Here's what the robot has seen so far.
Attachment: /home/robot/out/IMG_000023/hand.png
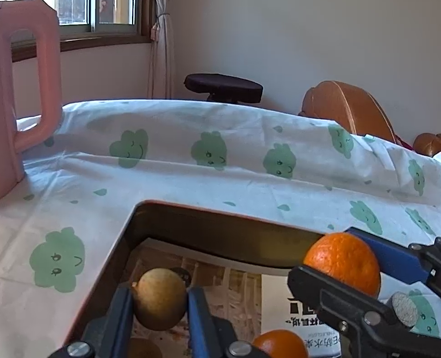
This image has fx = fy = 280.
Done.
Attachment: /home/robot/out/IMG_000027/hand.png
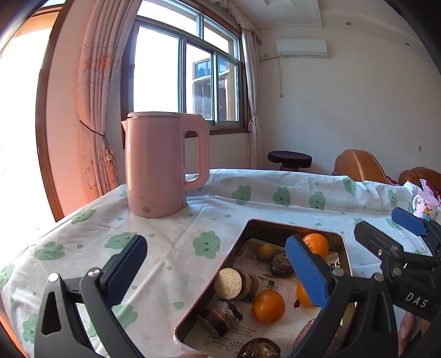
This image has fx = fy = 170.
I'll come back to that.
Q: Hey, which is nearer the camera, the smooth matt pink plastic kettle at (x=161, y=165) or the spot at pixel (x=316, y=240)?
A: It looks like the spot at pixel (x=316, y=240) is nearer.
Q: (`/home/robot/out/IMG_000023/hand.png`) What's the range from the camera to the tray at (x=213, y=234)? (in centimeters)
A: It's about 19.8 centimetres away.
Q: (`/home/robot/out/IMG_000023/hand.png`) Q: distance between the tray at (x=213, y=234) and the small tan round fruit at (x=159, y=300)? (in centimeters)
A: Looks like 9.8 centimetres.
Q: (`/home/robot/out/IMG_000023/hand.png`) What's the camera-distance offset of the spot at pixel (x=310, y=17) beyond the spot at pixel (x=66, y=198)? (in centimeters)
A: Something like 180.6 centimetres.
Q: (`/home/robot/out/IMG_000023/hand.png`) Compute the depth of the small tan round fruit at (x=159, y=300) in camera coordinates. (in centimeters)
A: 10.2 centimetres from the camera.
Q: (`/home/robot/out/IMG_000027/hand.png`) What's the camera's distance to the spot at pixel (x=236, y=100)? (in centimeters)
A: Maybe 208.9 centimetres.
